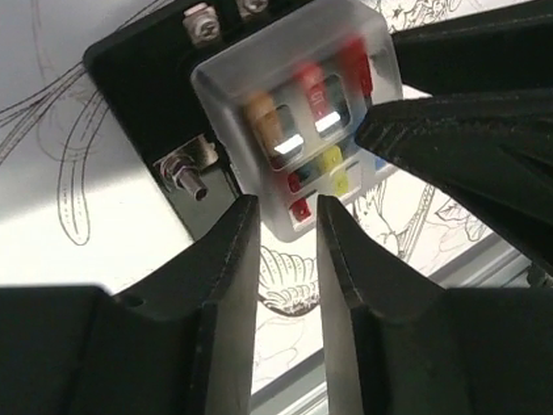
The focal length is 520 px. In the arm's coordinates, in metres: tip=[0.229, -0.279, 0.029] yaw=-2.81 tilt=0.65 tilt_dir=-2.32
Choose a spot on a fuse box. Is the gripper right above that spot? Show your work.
Fuse box: at (288, 93)
Going straight down, the gripper lands at: (272, 204)
Offset right in the image ≈ 0.003 m
Offset up in the image ≈ 0.037 m
Image right, in the arm's axes = (cos(yaw), sin(yaw)) = (cos(-2.81), sin(-2.81)) = (-0.946, -0.326)
Image up, in the arm's axes = (-sin(yaw), cos(yaw)) = (0.326, -0.946)
Move = offset right · image right + offset up · image up = 0.003 · (-0.946, -0.326) + 0.037 · (0.326, -0.946) = (0.009, -0.036) m
New position = tip + move = (0.229, -0.279) + (0.009, -0.036) = (0.238, -0.315) m
Length of the move = √(0.009² + (-0.036)²) = 0.037 m
Lined up (within 0.02 m)? 0.037 ≥ 0.02, so no
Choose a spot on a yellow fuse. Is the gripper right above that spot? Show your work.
Yellow fuse: at (332, 156)
Going straight down, the gripper lands at: (272, 204)
Offset right in the image ≈ 0.017 m
Offset up in the image ≈ 0.014 m
Image right, in the arm's axes = (cos(yaw), sin(yaw)) = (cos(-2.81), sin(-2.81)) = (-0.946, -0.326)
Image up, in the arm's axes = (-sin(yaw), cos(yaw)) = (0.326, -0.946)
Move = offset right · image right + offset up · image up = 0.017 · (-0.946, -0.326) + 0.014 · (0.326, -0.946) = (-0.012, -0.019) m
New position = tip + move = (0.229, -0.279) + (-0.012, -0.019) = (0.217, -0.298) m
Length of the move = √((-0.012)² + (-0.019)²) = 0.022 m
Lined up (within 0.02 m)? 0.022 ≥ 0.02, so no
